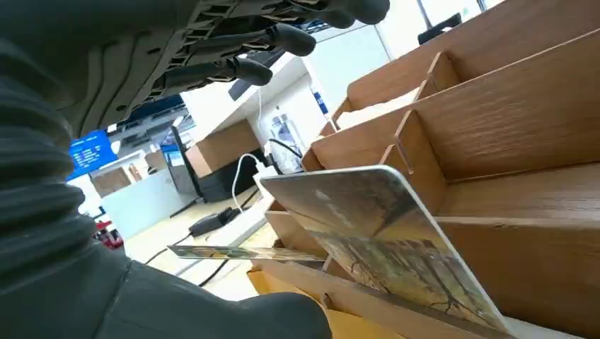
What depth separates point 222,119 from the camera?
92.8cm

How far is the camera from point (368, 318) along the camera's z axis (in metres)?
0.11

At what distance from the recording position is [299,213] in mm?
95
